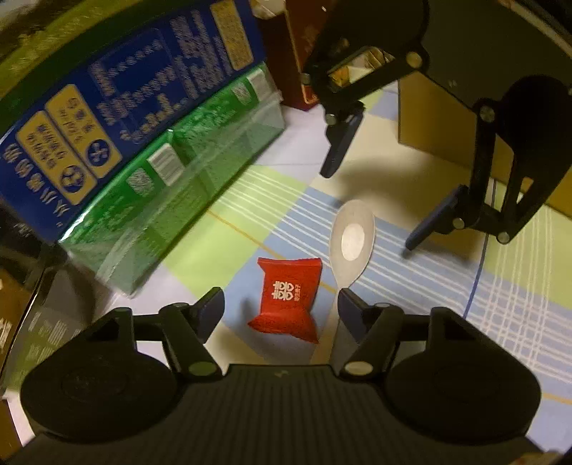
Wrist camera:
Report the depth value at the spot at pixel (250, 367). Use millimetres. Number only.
62
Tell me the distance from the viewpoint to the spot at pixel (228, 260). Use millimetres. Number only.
228
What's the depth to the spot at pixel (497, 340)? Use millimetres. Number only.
129
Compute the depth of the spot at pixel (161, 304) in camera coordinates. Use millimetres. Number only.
216
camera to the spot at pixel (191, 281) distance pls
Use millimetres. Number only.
224
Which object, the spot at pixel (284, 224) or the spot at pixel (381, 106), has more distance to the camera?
spot at pixel (381, 106)
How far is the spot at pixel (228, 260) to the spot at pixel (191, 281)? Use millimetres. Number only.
38
